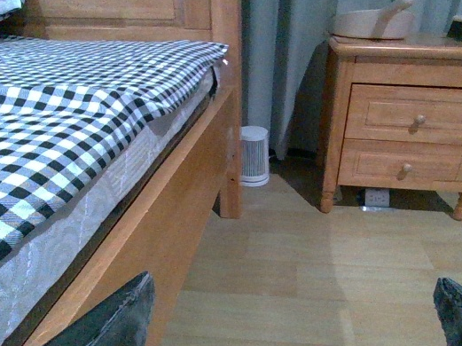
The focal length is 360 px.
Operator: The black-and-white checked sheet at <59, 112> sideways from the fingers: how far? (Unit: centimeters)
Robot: left by 21.3 cm
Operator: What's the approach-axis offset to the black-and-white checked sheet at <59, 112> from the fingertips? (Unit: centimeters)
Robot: 28.2 cm
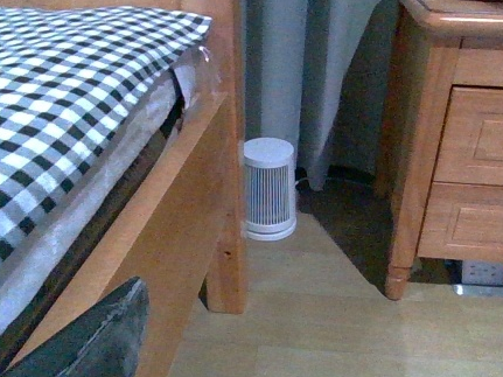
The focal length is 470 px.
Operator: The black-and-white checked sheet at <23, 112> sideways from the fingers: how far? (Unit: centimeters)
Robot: left by 15.5 cm
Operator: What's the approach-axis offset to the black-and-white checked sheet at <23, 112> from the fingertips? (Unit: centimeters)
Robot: 16.7 cm
